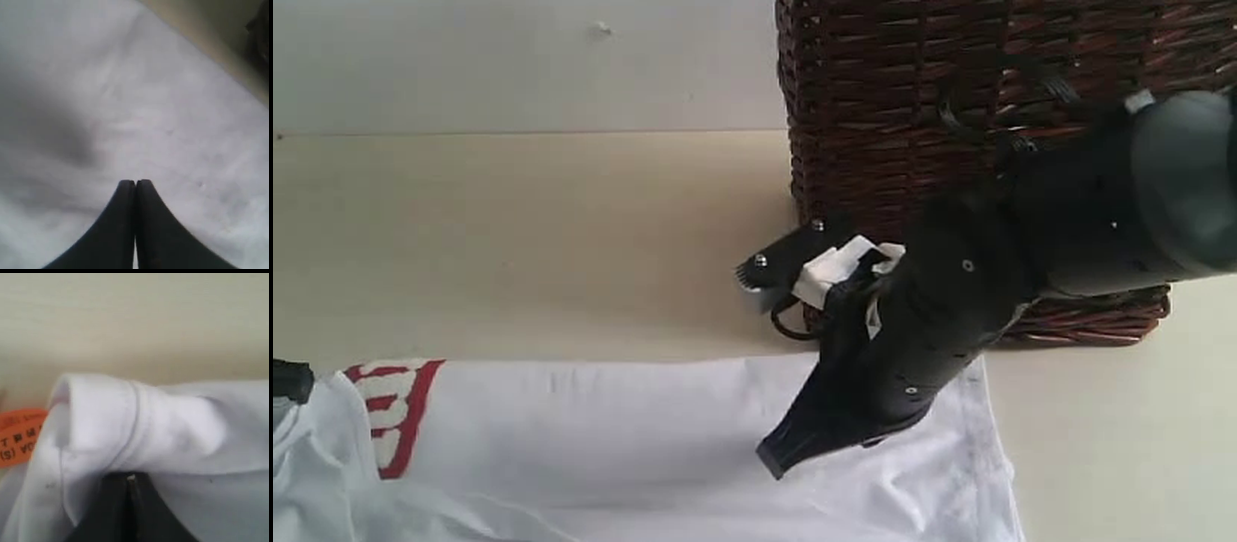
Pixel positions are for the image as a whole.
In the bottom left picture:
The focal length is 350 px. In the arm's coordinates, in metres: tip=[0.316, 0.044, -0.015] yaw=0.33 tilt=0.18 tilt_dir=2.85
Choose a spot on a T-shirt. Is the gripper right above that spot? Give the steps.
T-shirt: pixel (166, 428)
Spot straight below the gripper: (129, 489)
Offset right in the image ≈ 0.013 m
Offset up in the image ≈ 0.027 m
Image right, in the arm's axes = (cos(yaw), sin(yaw)) = (cos(0.33), sin(0.33)) = (0.946, 0.324)
Image up, in the arm's axes = (-sin(yaw), cos(yaw)) = (-0.324, 0.946)
Move = offset right × image right + offset up × image up = 0.013 × (0.946, 0.324) + 0.027 × (-0.324, 0.946) = (0.004, 0.030) m
New position = tip + move = (0.316, 0.044) + (0.004, 0.030) = (0.320, 0.074) m
Distance to move = √(0.004² + 0.030²) = 0.030 m
Lined up (within 0.02 m)? 0.030 ≥ 0.02, so no
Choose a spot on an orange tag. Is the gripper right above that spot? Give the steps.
Orange tag: pixel (10, 439)
Spot straight below the gripper: (129, 489)
Offset right in the image ≈ -0.037 m
Offset up in the image ≈ 0.021 m
Image right, in the arm's axes = (cos(yaw), sin(yaw)) = (cos(0.33), sin(0.33)) = (0.946, 0.324)
Image up, in the arm's axes = (-sin(yaw), cos(yaw)) = (-0.324, 0.946)
Move = offset right × image right + offset up × image up = -0.037 × (0.946, 0.324) + 0.021 × (-0.324, 0.946) = (-0.042, 0.008) m
New position = tip + move = (0.316, 0.044) + (-0.042, 0.008) = (0.274, 0.052) m
Distance to move = √((-0.042)² + 0.008²) = 0.043 m
Lined up (within 0.02 m)? 0.043 ≥ 0.02, so no
